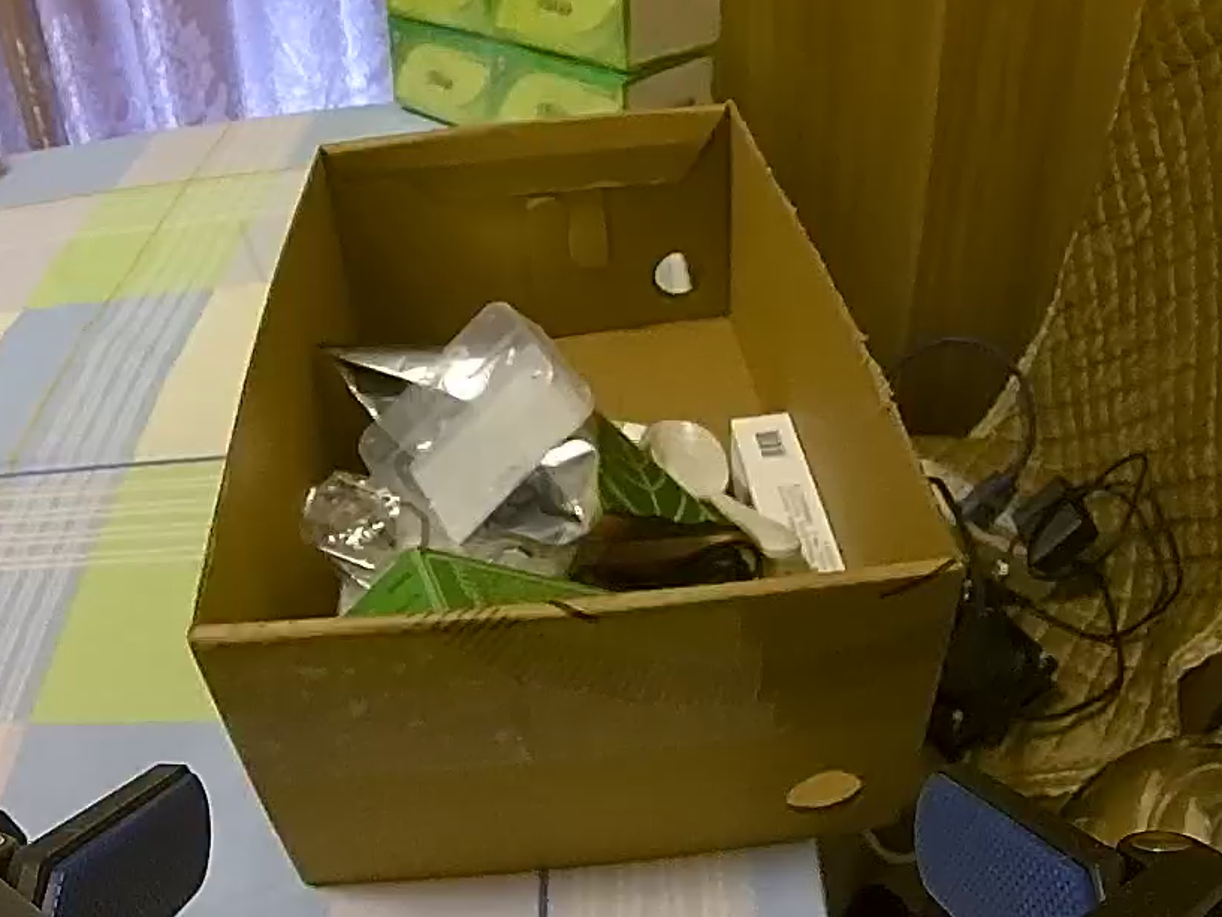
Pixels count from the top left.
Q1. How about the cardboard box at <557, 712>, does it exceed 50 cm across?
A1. No

